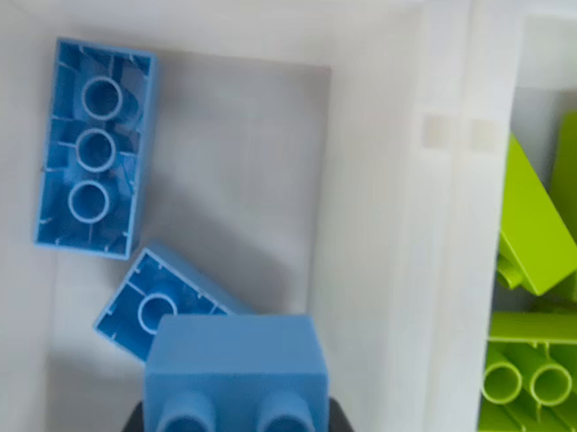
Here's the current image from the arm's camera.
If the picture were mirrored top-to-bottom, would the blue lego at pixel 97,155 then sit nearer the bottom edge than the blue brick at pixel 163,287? yes
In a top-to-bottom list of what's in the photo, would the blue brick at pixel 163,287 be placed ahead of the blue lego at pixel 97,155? no
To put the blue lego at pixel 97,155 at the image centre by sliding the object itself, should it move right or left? right
